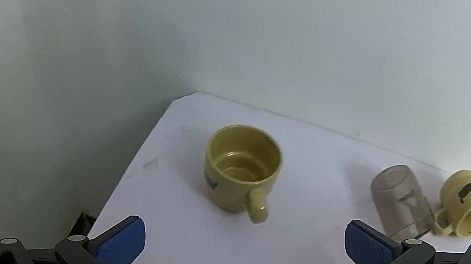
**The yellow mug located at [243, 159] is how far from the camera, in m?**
About 0.408m

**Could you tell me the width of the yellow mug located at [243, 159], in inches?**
About 3.1in

